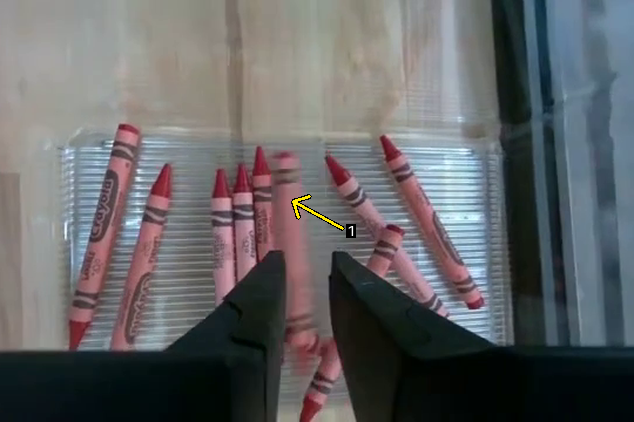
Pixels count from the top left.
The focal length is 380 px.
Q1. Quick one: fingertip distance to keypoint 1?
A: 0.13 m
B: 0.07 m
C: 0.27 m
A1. B: 0.07 m

